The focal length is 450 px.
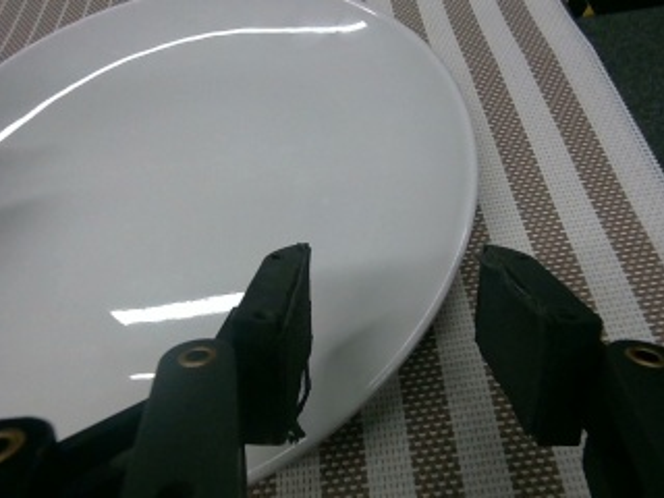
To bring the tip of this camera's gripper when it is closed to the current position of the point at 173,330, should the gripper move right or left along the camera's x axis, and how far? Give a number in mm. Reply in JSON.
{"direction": "left", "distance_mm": 55}

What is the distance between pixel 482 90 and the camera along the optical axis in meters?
0.169

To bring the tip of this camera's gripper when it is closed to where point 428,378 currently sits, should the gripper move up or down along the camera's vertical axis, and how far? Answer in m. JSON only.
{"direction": "down", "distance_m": 0.028}

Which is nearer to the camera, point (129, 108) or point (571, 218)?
point (571, 218)

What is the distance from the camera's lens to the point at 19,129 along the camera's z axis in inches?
7.31

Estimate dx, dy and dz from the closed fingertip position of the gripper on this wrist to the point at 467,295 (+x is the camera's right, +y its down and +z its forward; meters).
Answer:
(0.023, 0.007, 0.013)

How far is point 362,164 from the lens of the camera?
0.143 meters

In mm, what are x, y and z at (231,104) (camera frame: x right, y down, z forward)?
(-38, -56, 175)

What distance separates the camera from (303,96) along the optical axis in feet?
0.561

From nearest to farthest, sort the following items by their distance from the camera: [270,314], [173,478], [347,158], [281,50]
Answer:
[173,478] < [270,314] < [347,158] < [281,50]

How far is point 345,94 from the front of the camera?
0.165m

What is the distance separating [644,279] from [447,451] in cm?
7.4

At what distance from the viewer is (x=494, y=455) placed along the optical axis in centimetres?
10.7

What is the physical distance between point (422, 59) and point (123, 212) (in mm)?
114

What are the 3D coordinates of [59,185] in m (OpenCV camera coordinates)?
(-0.100, -0.023, 0.170)

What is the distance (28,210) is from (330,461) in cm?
13.7

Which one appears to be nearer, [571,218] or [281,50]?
[571,218]

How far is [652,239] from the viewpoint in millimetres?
127

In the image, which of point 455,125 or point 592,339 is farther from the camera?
point 455,125

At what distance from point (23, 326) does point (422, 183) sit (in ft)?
0.381

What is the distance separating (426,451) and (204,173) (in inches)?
4.52

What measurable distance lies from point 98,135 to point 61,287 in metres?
0.070

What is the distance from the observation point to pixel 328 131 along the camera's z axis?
0.529 feet

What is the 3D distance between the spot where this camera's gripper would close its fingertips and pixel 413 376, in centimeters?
3.0

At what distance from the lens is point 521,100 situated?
6.43 inches

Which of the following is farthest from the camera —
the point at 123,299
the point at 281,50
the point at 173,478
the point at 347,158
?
the point at 281,50

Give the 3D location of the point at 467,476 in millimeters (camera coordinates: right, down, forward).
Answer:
(33, 54, 106)
